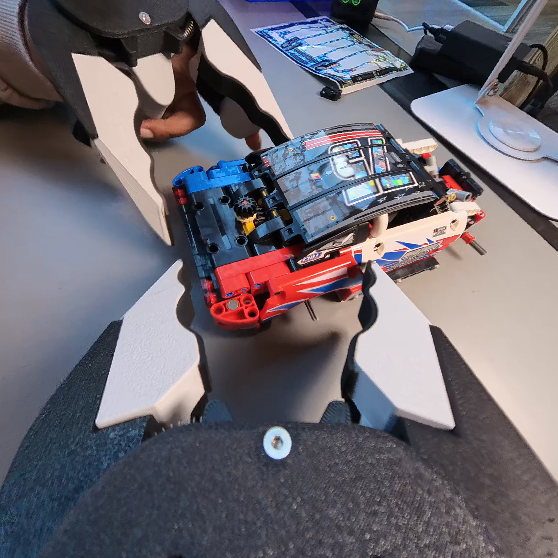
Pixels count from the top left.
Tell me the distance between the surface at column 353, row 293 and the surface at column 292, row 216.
68 millimeters

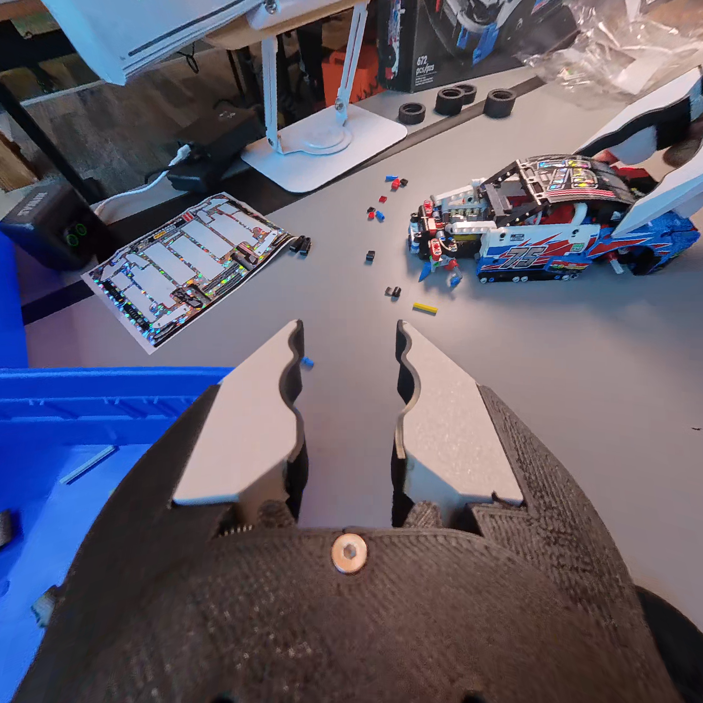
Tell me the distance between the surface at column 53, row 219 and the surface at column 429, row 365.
426 millimeters

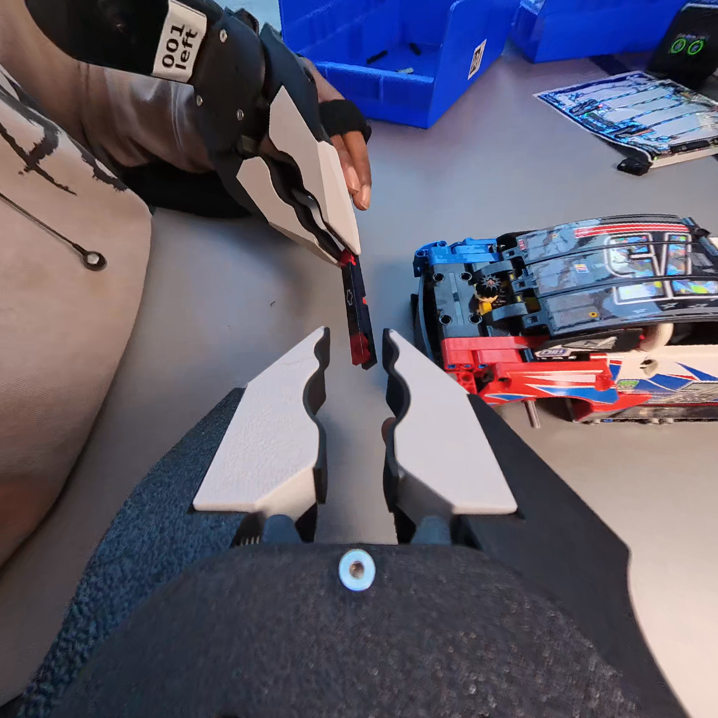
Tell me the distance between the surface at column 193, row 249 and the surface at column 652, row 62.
635 millimeters

